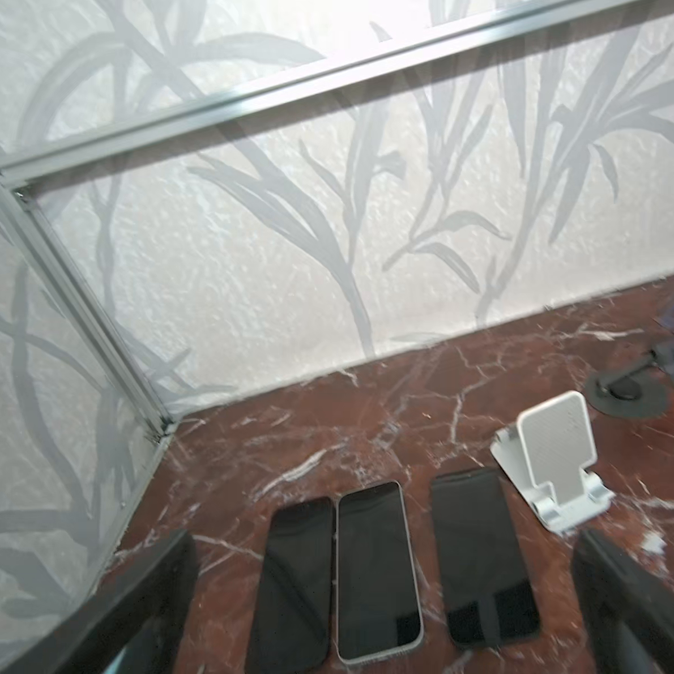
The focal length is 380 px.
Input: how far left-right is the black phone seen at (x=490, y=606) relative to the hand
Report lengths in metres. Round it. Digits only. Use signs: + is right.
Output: 0.08
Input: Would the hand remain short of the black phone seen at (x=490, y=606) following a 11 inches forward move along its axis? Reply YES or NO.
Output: NO
